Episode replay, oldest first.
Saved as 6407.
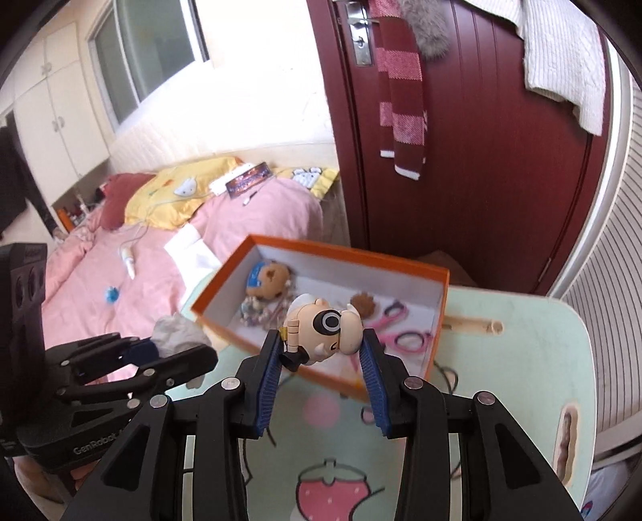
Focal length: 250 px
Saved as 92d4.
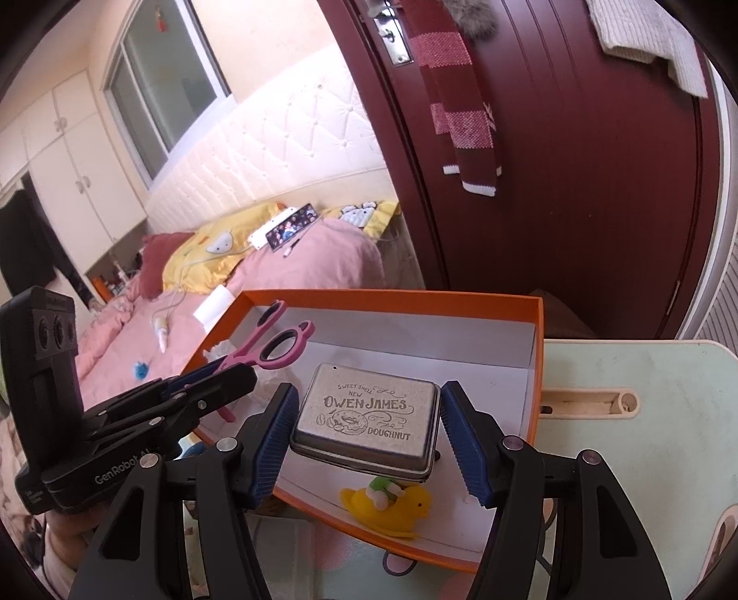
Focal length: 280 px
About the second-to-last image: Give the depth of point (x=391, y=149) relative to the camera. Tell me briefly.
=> Point (x=391, y=149) lies at roughly 562 mm from the camera.
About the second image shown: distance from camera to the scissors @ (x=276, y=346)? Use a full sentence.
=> From the look of it, the scissors @ (x=276, y=346) are 163 mm from the camera.
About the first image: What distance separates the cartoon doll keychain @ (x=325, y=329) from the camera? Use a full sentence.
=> Seen from the camera, the cartoon doll keychain @ (x=325, y=329) lies at a depth of 113 mm.
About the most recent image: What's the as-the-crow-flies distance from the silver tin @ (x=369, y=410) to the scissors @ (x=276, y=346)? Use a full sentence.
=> Between the silver tin @ (x=369, y=410) and the scissors @ (x=276, y=346), the distance is 85 mm.
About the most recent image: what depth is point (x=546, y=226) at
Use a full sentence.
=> The estimated depth of point (x=546, y=226) from the camera is 517 mm.
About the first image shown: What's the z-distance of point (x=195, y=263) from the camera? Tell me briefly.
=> From the lens, point (x=195, y=263) is about 520 mm away.
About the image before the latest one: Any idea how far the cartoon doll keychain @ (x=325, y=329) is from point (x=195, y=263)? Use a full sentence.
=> In the real scene, the cartoon doll keychain @ (x=325, y=329) and point (x=195, y=263) are separated by 503 mm, point to point.
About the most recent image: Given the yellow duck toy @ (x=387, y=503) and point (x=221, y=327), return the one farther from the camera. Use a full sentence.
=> Of the pair the yellow duck toy @ (x=387, y=503) and point (x=221, y=327), the one farther out is point (x=221, y=327).
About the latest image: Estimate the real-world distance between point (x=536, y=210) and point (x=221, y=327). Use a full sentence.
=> A straight line from point (x=536, y=210) to point (x=221, y=327) would be 611 mm long.
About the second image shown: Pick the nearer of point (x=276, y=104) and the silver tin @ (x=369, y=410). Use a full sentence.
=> Between the silver tin @ (x=369, y=410) and point (x=276, y=104), the nearer to the camera turns out to be the silver tin @ (x=369, y=410).
